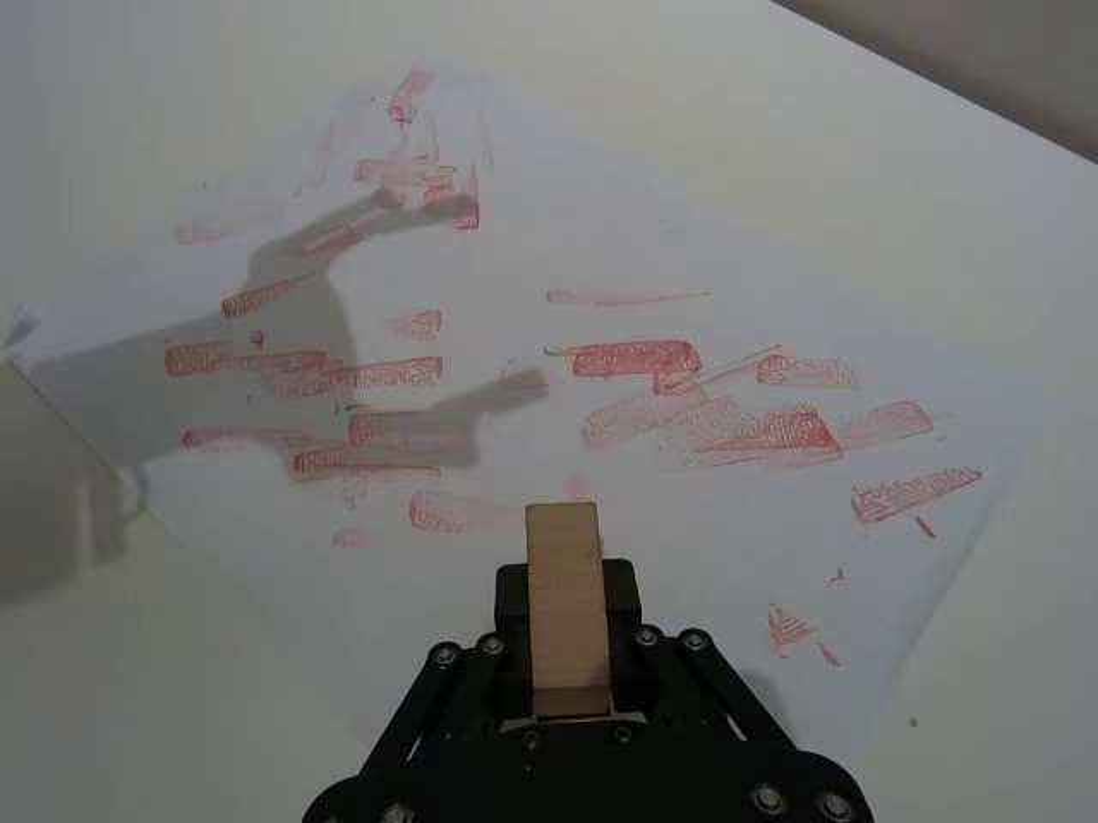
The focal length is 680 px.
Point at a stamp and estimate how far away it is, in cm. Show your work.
Pixel: (882, 501)
Edges: (851, 506), (969, 484)
Apparent size = √((969 - 851)² + (506 - 484)²) = 120 px
Real size ≈ 3.4 cm
Distance from the camera = focal length · real size / apparent size = 680 · 3.4 / 120 = 19.3 cm
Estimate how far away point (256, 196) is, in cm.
27.3
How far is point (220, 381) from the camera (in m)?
0.239
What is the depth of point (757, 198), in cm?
24.5
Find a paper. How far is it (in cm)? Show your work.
Pixel: (440, 318)
Edges: (340, 709), (651, 180)
Apparent size = √((651 - 340)² + (709 - 180)²) = 614 px
Real size ≈ 20.6 cm
Distance from the camera = focal length · real size / apparent size = 680 · 20.6 / 614 = 22.8 cm
